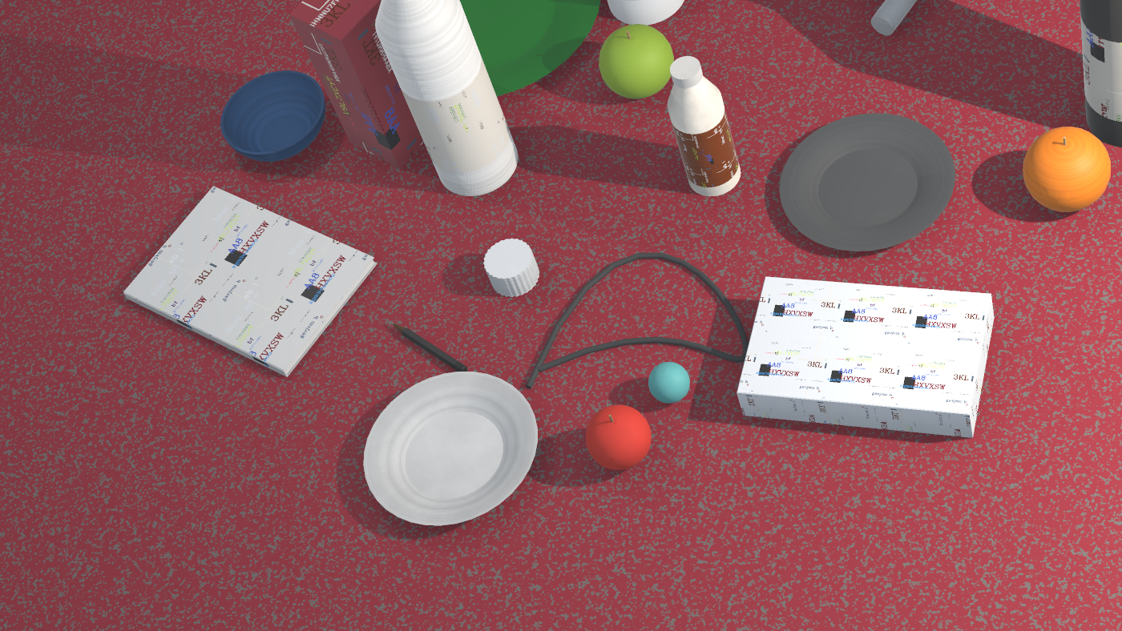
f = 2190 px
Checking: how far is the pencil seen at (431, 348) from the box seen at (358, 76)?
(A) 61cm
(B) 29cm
(B) 29cm
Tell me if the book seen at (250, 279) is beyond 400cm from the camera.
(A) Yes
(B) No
(B) No
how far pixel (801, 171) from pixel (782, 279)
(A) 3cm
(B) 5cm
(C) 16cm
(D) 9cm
(C) 16cm
